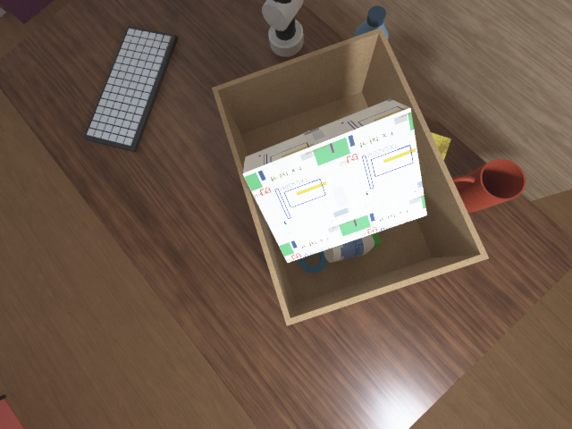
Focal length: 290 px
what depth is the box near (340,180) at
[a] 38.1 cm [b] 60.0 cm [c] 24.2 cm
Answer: [a] 38.1 cm
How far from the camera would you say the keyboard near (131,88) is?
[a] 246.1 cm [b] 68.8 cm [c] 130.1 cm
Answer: [b] 68.8 cm
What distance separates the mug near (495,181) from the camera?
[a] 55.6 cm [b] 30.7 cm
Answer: [a] 55.6 cm
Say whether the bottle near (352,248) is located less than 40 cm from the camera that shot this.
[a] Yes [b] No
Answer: [b] No
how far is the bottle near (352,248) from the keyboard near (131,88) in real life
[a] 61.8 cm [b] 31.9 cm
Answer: [a] 61.8 cm
